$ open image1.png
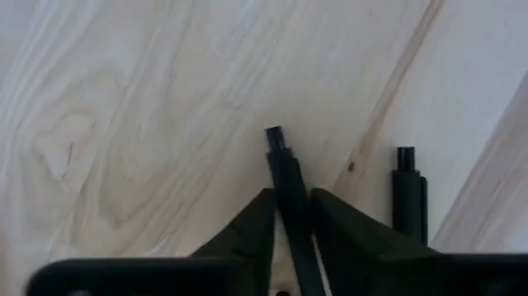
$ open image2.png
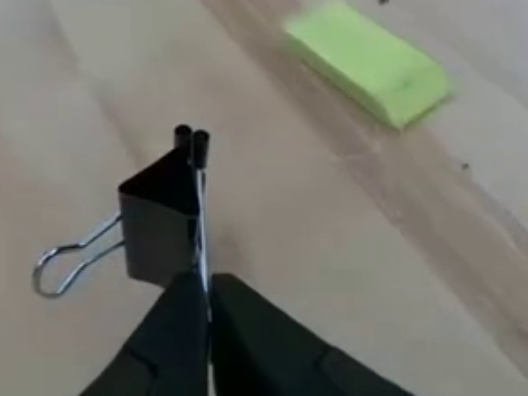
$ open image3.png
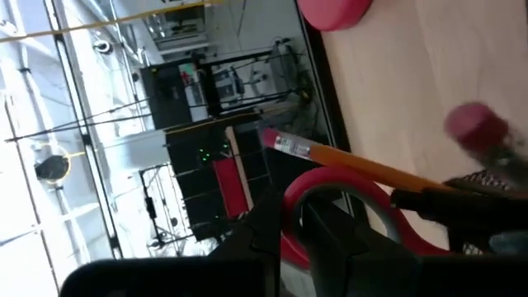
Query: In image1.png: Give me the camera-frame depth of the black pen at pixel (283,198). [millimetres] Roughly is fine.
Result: 91mm.
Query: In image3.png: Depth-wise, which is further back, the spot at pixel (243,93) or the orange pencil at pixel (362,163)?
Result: I'd go with the spot at pixel (243,93).
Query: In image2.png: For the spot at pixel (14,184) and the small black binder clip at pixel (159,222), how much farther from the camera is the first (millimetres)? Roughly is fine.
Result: I'd say 50mm.
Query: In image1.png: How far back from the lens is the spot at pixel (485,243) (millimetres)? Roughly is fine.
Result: Depth: 94mm.
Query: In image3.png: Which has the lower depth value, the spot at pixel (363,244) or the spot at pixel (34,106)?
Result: The spot at pixel (363,244) is in front.
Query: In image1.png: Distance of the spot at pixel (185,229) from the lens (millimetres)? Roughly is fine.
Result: Estimated at 96mm.
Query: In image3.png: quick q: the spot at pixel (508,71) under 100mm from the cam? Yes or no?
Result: no
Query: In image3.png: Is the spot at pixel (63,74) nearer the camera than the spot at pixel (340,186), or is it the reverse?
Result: The spot at pixel (340,186) is in front.
